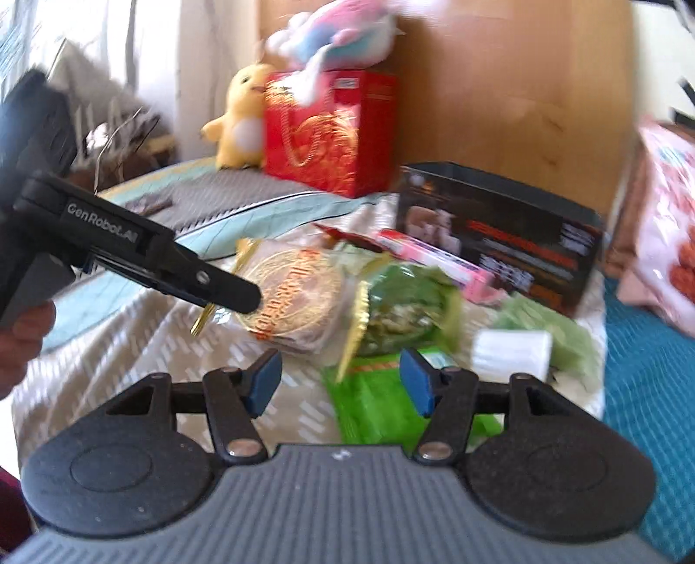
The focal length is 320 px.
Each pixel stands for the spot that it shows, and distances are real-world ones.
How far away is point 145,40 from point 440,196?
1.061 metres

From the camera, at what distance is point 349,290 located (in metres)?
0.189

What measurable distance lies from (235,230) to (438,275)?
21.0 cm

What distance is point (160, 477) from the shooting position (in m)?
0.043

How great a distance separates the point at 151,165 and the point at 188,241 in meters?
0.572

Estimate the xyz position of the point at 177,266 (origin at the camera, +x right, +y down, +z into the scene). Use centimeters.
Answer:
(-6.4, -0.5, 11.6)

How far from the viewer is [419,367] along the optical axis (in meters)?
0.098

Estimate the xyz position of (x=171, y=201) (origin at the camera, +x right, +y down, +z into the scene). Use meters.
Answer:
(-0.247, -0.115, 0.418)

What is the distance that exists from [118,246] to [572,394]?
9.76 inches

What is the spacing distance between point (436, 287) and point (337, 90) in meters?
0.353

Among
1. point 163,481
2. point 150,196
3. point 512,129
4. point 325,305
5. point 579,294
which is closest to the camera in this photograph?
point 163,481

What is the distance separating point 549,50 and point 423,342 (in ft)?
1.337

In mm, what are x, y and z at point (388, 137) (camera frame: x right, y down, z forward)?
(76, -226, 477)

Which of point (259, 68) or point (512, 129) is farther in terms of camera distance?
point (259, 68)

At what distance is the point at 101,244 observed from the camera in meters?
0.093

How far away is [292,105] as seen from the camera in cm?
46.4

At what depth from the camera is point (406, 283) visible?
0.199m

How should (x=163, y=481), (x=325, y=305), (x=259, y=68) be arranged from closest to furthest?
(x=163, y=481) → (x=325, y=305) → (x=259, y=68)

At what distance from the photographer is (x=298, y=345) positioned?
16.9cm

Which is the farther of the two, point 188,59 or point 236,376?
point 188,59

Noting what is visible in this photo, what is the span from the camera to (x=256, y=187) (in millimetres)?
484

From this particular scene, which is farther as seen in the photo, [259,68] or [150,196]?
[259,68]

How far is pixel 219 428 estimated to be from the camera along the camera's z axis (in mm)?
62
